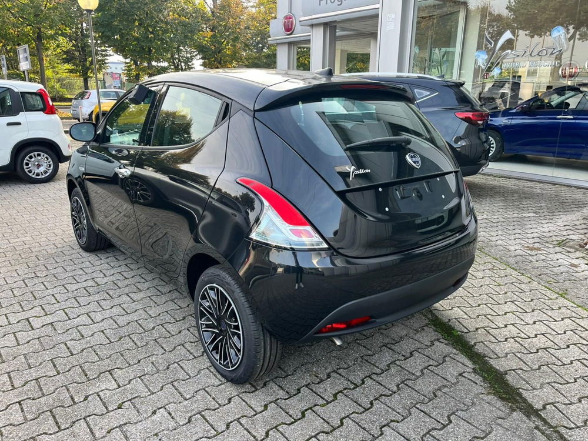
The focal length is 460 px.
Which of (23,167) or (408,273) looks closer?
(408,273)

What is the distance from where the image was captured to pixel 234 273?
2484 millimetres

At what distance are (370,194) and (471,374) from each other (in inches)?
54.3

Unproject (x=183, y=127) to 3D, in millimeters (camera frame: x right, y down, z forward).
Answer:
(-742, -620, 3084)

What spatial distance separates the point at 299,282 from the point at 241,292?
38 centimetres

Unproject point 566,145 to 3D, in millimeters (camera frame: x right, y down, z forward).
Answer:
(5268, -1449, 8898)

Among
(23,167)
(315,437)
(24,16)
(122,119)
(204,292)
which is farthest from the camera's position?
(24,16)

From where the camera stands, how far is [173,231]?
9.87 ft

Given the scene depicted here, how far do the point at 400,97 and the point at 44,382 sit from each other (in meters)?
2.88

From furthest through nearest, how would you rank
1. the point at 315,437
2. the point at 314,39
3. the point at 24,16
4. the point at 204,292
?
the point at 24,16 > the point at 314,39 > the point at 204,292 > the point at 315,437

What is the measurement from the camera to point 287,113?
8.35 feet

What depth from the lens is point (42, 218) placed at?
6336mm

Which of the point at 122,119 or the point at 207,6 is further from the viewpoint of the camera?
the point at 207,6

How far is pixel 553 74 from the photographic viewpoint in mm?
9484

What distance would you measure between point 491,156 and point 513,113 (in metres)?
0.99

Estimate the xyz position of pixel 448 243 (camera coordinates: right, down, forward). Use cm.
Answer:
(91, 14, 272)

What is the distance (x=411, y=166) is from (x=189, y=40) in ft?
110

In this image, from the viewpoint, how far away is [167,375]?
2830 millimetres

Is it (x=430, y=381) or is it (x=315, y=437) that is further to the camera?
(x=430, y=381)

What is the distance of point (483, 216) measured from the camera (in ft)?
20.8

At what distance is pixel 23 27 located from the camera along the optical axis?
73.6 ft

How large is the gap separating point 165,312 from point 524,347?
8.64ft

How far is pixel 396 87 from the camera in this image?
309 centimetres
